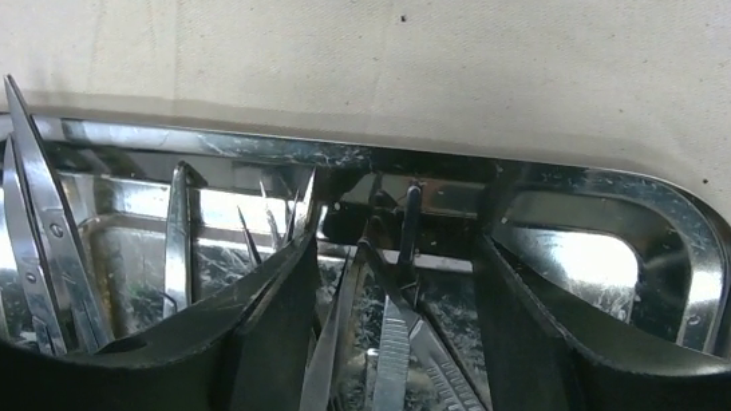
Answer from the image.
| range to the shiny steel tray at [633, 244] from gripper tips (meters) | 0.065 |
